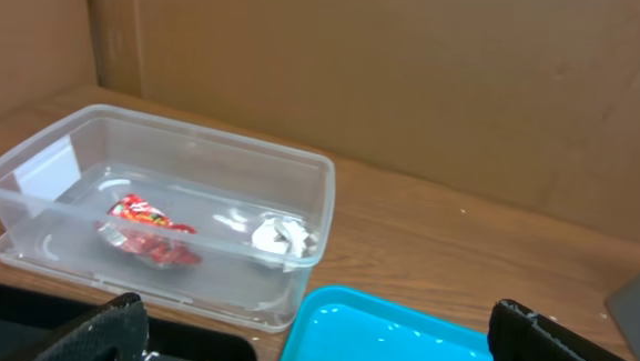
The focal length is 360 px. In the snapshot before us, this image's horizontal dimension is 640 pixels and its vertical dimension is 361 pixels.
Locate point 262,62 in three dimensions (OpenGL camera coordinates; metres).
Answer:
(-0.102, 0.207, -0.636)

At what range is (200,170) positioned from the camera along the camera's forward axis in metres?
0.48

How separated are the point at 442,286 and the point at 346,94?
1.146 ft

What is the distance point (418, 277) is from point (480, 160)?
0.28 metres

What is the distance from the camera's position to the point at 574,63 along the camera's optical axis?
53.4 cm

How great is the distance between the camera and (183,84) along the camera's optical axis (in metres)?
0.69

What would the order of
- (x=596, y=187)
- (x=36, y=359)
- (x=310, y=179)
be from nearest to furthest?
(x=36, y=359), (x=310, y=179), (x=596, y=187)

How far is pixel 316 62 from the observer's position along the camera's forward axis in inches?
24.23

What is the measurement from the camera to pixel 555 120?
1.902ft

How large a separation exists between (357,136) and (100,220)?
0.46 metres

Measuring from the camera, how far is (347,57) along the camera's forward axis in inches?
23.60

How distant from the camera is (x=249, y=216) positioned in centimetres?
49.0

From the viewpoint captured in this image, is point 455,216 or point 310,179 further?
point 455,216

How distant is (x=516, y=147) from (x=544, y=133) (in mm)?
46

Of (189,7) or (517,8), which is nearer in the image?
(517,8)

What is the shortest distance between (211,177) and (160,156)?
71 millimetres

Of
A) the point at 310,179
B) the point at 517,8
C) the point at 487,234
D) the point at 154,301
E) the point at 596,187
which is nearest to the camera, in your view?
the point at 154,301

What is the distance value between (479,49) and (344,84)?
0.22 m

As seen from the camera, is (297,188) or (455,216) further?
(455,216)

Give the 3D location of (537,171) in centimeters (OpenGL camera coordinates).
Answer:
(38.3, 1.6, -63.2)

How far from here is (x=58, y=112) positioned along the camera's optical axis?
24.02 inches

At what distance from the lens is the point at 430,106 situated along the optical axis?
61.1 centimetres

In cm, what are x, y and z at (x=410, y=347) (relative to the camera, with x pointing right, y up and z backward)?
(9.7, -17.8, -37.9)
